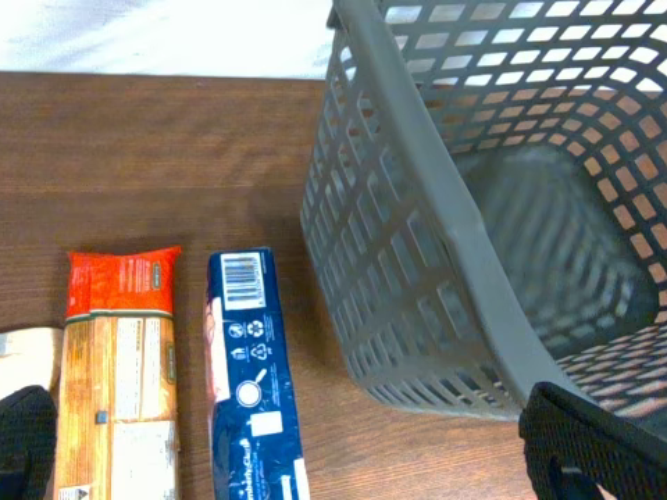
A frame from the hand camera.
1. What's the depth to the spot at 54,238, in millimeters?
385
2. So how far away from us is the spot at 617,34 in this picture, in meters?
0.41
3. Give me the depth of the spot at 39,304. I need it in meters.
0.36
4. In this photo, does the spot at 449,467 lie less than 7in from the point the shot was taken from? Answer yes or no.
No.
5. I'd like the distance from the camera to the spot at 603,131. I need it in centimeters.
52
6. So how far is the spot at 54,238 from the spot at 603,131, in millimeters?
577
